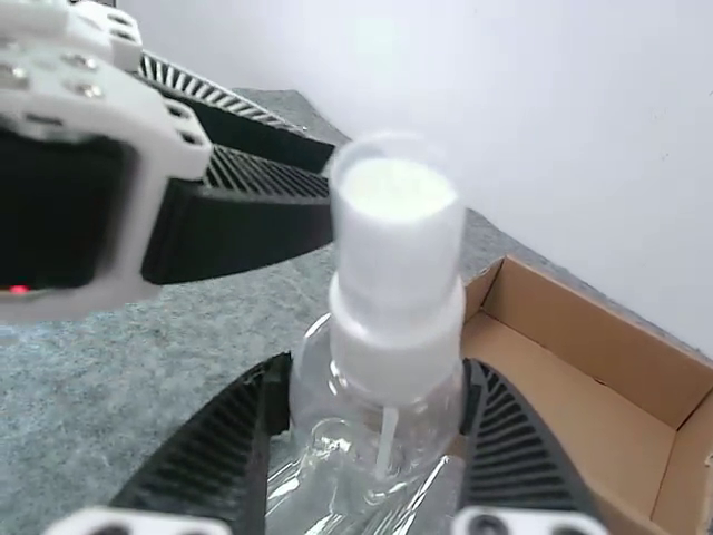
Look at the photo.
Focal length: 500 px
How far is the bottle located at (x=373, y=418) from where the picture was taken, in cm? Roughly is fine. Relative to the camera, the bottle located at (x=373, y=418) sits at a depth of 12 cm.
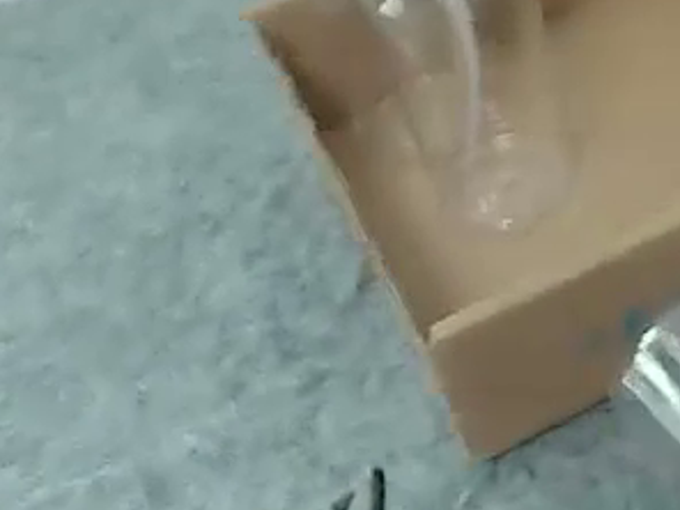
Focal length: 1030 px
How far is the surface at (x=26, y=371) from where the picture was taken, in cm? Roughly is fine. Relative to the camera, the surface at (x=26, y=371) sits at a depth of 34 cm.
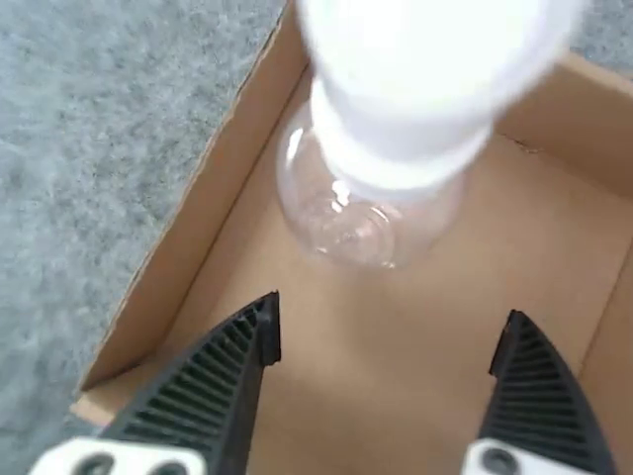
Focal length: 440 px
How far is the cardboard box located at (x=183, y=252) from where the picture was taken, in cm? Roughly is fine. Relative to the camera, the cardboard box located at (x=183, y=252) sits at a depth of 15 cm.
